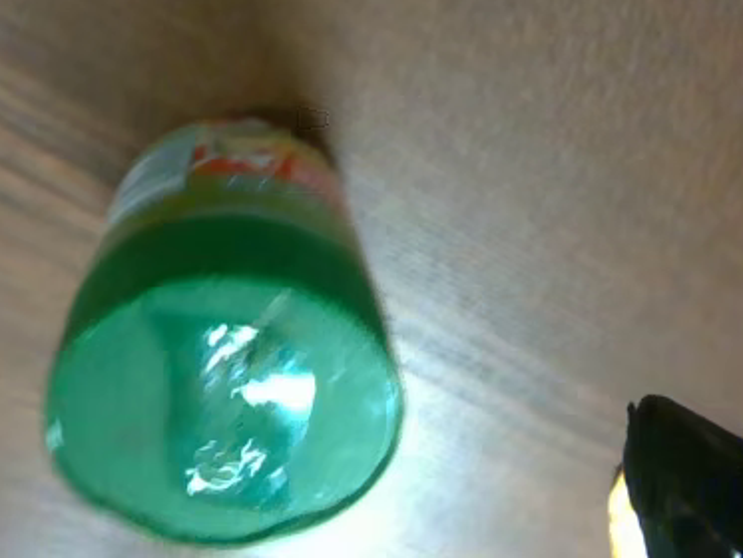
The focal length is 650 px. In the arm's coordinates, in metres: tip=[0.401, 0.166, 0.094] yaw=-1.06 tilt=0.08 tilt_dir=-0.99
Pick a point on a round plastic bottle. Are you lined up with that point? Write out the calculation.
Round plastic bottle: at (226, 389)
Where the gripper would land: (275, 352)
Gap right in the image ≈ -0.009 m
Gap up in the image ≈ -0.008 m
Image right, in the arm's axes = (cos(yaw), sin(yaw)) = (cos(-1.06), sin(-1.06)) = (0.489, -0.872)
Image up, in the arm's axes = (-sin(yaw), cos(yaw)) = (0.872, 0.489)
Move = gap right · image right + gap up · image up = -0.009 · (0.489, -0.872) + (-0.008) · (0.872, 0.489) = (-0.011, 0.004) m
New position = tip + move = (0.401, 0.166) + (-0.011, 0.004) = (0.390, 0.170) m
Distance to move = √((-0.011)² + 0.004²) = 0.012 m
Lined up (within 0.02 m)? 0.012 < 0.02, so yes
